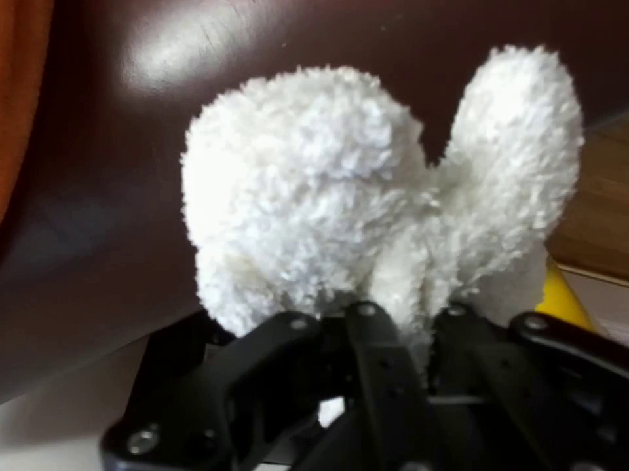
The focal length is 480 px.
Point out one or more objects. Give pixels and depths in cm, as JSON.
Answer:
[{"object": "fluffy", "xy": [308, 183], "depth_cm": 12.1}]

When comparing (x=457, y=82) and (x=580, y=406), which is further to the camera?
(x=457, y=82)

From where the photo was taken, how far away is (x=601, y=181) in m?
1.280

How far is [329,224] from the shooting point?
0.125 metres

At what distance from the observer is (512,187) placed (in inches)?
5.26

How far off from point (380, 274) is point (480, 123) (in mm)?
52

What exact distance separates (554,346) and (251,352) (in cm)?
7.0

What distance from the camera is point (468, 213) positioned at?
0.136 m

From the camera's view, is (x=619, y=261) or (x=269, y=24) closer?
(x=269, y=24)

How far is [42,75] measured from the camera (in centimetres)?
30.0

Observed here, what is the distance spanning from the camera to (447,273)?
134 millimetres

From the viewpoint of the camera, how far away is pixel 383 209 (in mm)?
127

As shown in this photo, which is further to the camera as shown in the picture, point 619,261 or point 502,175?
point 619,261

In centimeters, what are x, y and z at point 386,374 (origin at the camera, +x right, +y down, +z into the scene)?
(1.4, 2.7, 9.5)

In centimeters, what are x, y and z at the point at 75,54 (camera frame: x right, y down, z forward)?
(-15.1, -11.4, 29.6)

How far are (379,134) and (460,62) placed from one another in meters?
0.184

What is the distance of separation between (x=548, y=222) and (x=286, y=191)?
7.4 cm

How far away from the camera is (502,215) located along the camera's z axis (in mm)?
134
